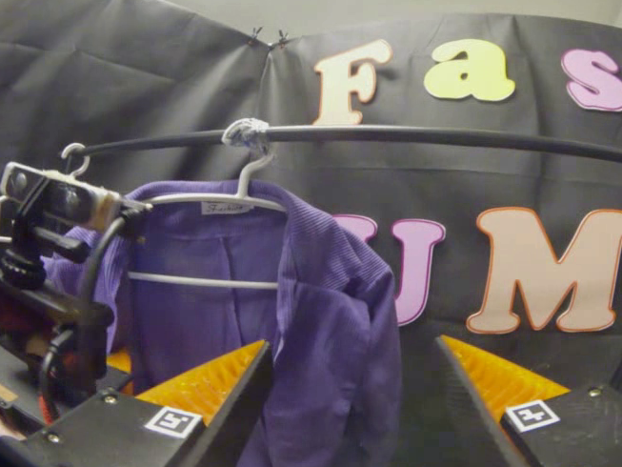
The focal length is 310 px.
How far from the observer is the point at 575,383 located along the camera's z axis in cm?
39.4

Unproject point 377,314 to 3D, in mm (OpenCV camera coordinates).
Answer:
(76, 108, 340)

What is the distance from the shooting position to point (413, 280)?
2.067ft

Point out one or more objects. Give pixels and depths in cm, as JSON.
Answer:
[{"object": "black rail", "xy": [405, 137], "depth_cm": 25.8}]

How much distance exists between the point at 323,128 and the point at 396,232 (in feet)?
1.420

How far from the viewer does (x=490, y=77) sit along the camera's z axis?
0.563 metres

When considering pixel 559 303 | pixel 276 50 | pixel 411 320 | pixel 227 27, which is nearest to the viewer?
pixel 559 303

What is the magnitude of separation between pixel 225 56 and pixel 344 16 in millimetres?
584

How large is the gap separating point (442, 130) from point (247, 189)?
198 millimetres

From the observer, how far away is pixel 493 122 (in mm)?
553

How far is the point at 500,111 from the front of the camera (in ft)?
1.789

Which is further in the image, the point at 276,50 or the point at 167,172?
the point at 276,50

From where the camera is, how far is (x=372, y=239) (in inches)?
27.13

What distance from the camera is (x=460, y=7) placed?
67.8cm

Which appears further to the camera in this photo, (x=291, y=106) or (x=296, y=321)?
(x=291, y=106)

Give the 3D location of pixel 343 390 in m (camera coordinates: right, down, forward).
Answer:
(0.031, 0.205, 0.306)

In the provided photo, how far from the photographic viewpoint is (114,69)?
640 mm

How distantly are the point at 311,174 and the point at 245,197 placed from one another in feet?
1.780
